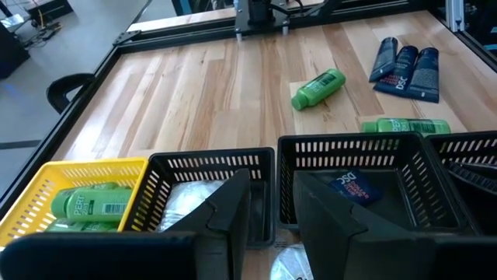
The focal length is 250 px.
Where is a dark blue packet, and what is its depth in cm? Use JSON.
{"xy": [353, 187], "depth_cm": 28.4}
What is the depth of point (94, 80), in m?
0.542
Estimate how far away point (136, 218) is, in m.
0.267
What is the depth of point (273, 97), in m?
0.434
